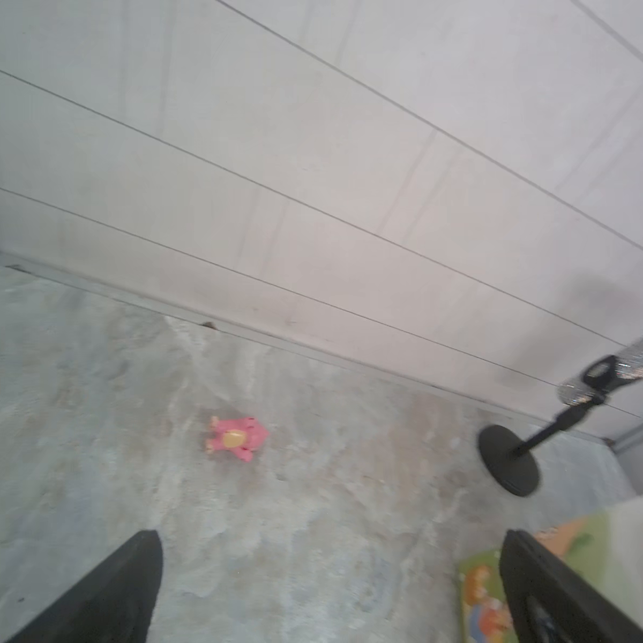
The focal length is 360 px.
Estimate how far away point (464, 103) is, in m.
0.365
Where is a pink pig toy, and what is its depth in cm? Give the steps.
Position in the image: (243, 434)
Edge pixels: (212, 431), (262, 442)
Apparent size = √((262 - 212)² + (442 - 431)²) = 51 px
Real size ≈ 5.3 cm
Depth = focal length · real size / apparent size = 360 · 5.3 / 51 = 37.4 cm
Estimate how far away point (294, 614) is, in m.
0.320
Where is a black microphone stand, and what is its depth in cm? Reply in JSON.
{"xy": [507, 456], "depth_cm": 55.9}
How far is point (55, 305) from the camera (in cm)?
41.6
